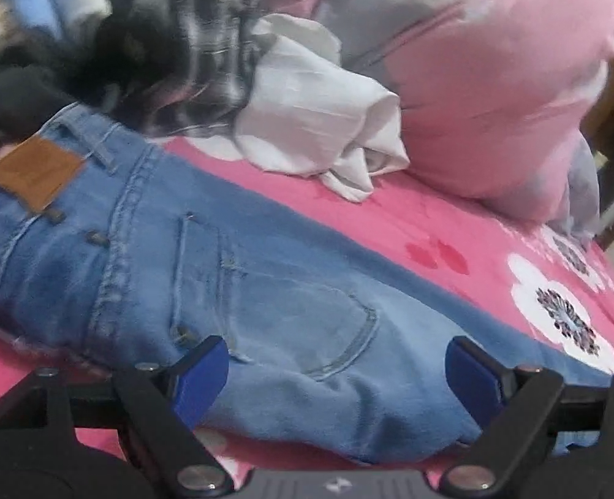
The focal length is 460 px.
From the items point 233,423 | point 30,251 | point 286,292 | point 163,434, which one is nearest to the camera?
point 163,434

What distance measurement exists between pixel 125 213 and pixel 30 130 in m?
0.108

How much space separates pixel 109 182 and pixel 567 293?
69.2 cm

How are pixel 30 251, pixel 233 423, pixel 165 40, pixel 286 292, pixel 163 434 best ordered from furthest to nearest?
pixel 165 40
pixel 286 292
pixel 233 423
pixel 30 251
pixel 163 434

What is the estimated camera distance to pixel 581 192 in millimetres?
976

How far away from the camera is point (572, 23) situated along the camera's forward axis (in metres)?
0.482

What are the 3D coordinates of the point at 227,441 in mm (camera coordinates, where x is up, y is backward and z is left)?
(-89, -197, 38)

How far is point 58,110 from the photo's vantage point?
0.256 meters

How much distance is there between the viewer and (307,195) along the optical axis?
1.491 ft

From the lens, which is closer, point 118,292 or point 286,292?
point 118,292

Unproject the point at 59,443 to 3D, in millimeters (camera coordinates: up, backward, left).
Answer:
(-33, -64, 42)

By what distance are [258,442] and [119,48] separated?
29.4cm

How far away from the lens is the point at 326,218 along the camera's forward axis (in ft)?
1.431

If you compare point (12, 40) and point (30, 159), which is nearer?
point (30, 159)

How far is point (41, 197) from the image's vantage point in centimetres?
18.1

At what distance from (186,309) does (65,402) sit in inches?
4.62

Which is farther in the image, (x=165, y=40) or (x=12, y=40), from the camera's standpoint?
(x=165, y=40)

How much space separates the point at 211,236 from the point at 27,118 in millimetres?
146

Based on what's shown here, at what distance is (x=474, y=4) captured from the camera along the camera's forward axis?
463 millimetres

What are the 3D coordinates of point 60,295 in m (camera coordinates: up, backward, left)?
(-0.018, -0.158, 0.096)

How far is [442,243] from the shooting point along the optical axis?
0.539 meters

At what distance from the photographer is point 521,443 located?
0.066 m

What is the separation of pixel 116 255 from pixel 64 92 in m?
0.148
